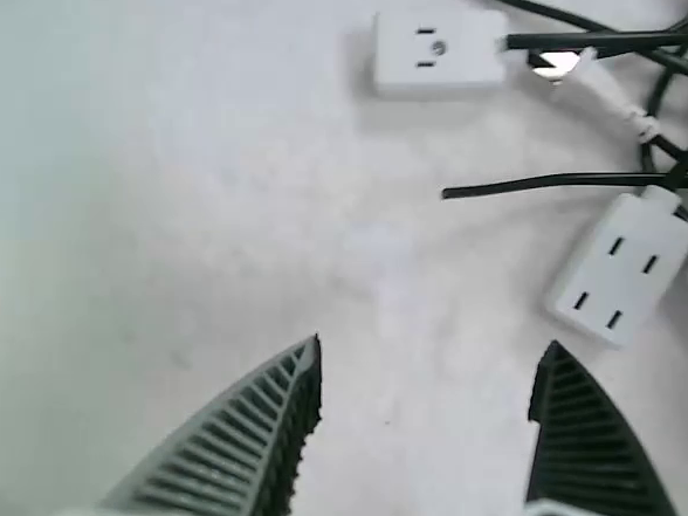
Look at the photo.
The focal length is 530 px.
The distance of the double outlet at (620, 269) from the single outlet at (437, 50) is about 103 millimeters.
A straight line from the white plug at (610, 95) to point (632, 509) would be 152 millimeters long.
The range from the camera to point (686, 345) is 188 millimeters.
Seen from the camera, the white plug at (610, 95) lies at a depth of 185 millimeters.
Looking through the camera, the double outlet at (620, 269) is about 185 millimeters away.
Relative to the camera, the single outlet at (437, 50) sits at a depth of 196 millimeters.
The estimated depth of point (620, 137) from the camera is 198 millimeters.
